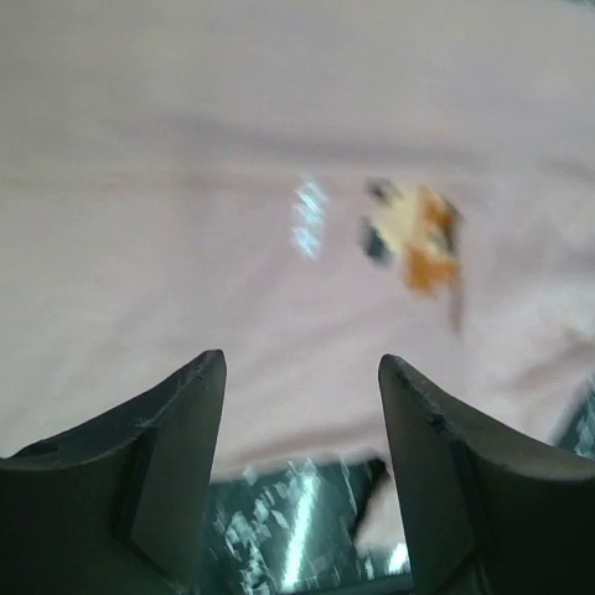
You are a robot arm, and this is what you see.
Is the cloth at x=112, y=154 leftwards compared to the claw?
yes
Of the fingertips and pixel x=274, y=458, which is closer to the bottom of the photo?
Pixel x=274, y=458 is nearer the bottom of the photo than the fingertips.
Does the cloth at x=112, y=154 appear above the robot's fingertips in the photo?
Yes.
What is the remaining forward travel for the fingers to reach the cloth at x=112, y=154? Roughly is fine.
It's 133 mm.
